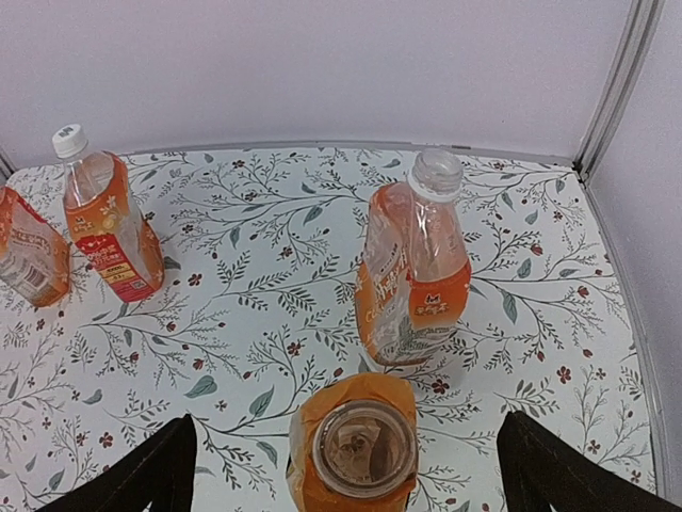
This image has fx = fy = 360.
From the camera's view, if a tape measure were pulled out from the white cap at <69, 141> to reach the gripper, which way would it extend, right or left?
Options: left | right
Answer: right
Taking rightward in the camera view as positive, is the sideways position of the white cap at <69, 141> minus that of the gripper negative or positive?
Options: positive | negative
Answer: negative
